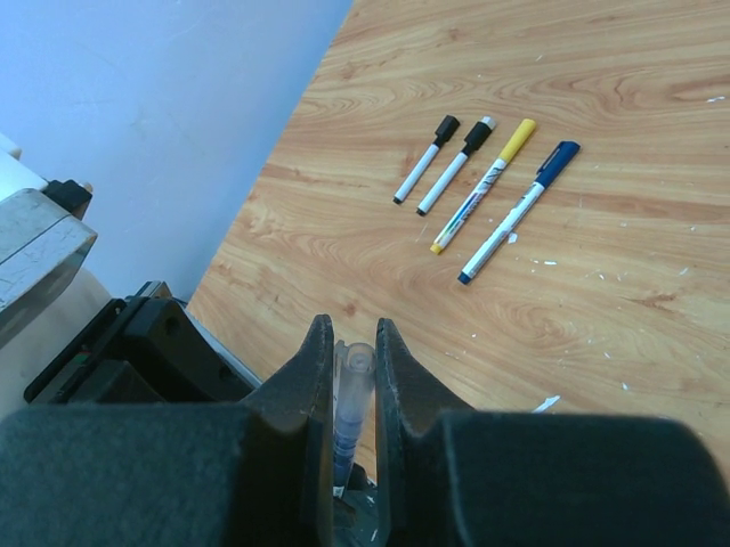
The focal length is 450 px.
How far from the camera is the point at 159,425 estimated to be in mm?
33

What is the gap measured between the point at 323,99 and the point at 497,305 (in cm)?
47.4

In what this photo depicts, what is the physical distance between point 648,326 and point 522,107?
233mm

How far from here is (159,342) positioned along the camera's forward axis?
0.542ft

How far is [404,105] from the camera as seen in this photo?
0.532 m

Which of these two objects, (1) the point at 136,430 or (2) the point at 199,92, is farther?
(2) the point at 199,92

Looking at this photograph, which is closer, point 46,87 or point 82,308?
point 82,308

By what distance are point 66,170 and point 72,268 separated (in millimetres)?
582

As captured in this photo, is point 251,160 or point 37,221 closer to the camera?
point 37,221

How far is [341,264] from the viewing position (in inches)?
19.16

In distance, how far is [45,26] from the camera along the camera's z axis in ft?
1.829

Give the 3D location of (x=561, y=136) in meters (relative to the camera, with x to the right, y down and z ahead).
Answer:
(0.166, -0.112, 0.367)

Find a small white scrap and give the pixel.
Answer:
(545, 403)

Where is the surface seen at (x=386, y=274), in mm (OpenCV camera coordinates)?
(24, 3, 435)

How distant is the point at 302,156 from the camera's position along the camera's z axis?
64.5 cm

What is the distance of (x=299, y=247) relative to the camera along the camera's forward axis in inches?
21.87

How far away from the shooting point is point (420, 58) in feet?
1.803

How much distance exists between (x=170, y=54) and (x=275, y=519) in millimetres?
744
